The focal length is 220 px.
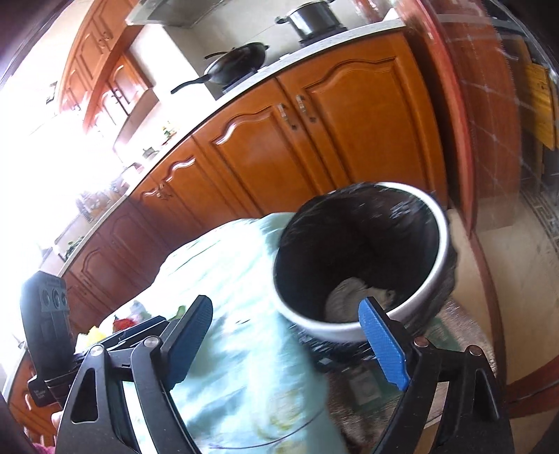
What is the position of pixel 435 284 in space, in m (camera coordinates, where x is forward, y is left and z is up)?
(0.136, -0.119, -0.035)

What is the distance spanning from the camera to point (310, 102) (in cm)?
60.9

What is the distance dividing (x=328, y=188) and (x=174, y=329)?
834mm

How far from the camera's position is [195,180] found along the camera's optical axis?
100.7cm

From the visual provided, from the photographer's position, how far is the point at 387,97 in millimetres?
516

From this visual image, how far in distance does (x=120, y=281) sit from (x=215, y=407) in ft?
4.836

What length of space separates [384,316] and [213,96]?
49.27 inches

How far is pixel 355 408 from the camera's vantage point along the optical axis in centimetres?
27.4

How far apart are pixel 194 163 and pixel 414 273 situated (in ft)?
3.263

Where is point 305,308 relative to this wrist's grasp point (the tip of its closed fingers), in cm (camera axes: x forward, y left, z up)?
(12.7, -2.5, -4.8)

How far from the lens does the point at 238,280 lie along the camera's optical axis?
32.6 centimetres

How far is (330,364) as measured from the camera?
0.570ft

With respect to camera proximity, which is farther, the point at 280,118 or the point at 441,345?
the point at 280,118

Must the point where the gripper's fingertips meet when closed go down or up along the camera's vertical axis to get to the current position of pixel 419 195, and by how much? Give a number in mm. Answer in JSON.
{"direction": "up", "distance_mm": 87}

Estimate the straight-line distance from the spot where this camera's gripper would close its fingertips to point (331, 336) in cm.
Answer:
7.0

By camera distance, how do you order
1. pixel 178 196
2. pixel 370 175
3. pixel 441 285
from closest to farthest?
pixel 441 285 < pixel 370 175 < pixel 178 196

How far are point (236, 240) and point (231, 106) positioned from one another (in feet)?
1.876

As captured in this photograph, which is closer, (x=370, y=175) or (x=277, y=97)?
(x=277, y=97)

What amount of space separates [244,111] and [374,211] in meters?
0.658

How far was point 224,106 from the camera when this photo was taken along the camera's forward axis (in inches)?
26.94

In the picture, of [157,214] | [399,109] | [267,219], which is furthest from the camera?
[157,214]

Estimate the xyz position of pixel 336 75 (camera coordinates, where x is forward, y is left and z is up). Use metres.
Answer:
(0.517, -0.164, 0.517)

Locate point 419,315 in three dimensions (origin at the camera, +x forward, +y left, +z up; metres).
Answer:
(0.134, -0.104, -0.058)

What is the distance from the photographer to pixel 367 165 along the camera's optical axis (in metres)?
0.719

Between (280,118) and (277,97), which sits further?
(280,118)

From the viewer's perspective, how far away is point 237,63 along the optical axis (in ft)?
2.307

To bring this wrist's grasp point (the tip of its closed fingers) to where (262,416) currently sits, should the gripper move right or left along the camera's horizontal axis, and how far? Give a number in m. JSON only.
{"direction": "left", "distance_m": 0.021}
